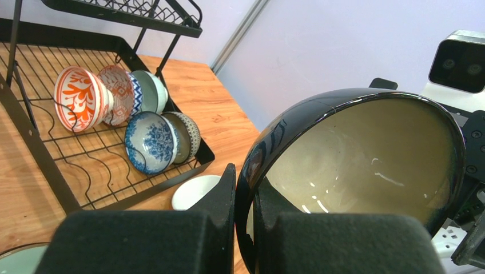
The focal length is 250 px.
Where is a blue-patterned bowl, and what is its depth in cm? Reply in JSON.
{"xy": [152, 142], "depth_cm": 48.8}
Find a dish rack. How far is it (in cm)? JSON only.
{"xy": [95, 180], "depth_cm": 42.4}
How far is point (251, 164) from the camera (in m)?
0.11
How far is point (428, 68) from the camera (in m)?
0.64
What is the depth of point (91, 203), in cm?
39.0
